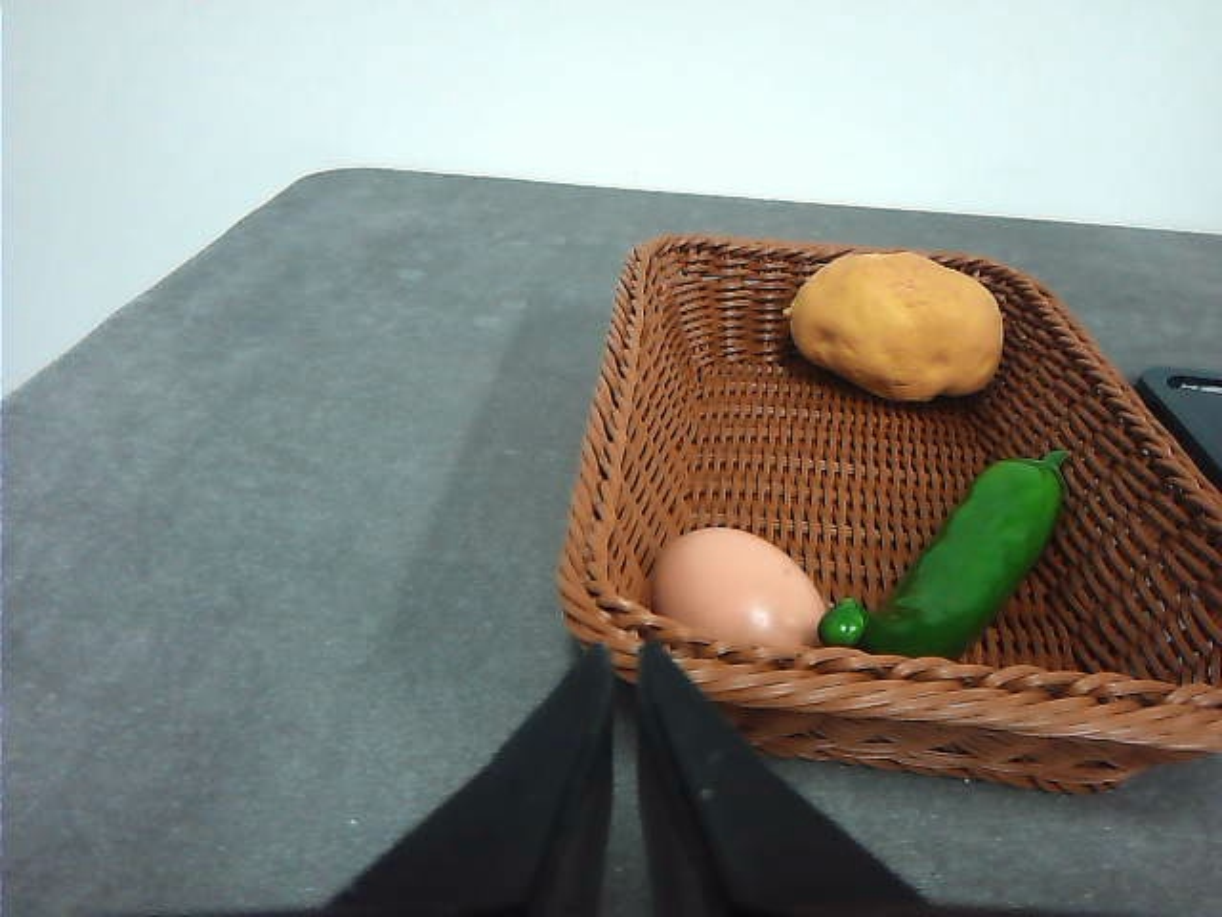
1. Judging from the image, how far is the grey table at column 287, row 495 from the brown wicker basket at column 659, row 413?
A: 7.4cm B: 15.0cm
B
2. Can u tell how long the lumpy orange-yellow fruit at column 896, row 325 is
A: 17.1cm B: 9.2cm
B
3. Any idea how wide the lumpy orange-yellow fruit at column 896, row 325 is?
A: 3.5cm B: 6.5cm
B
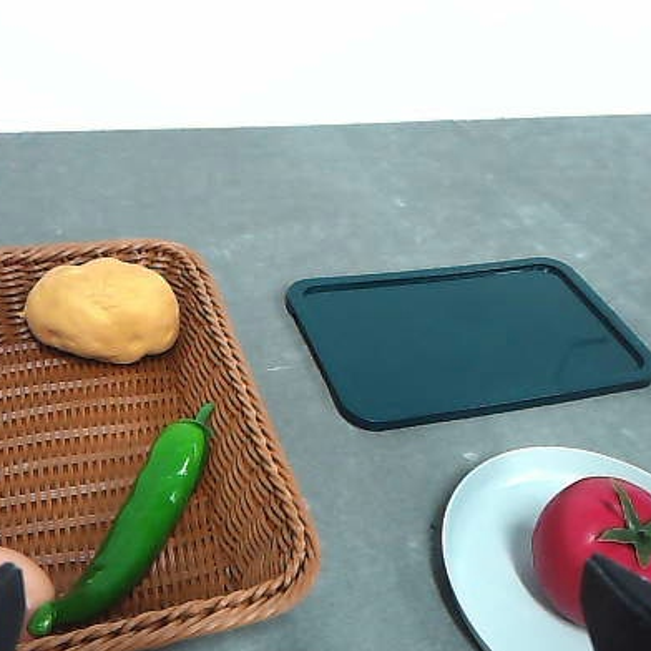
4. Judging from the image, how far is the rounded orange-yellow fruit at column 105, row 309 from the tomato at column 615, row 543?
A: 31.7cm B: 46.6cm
A
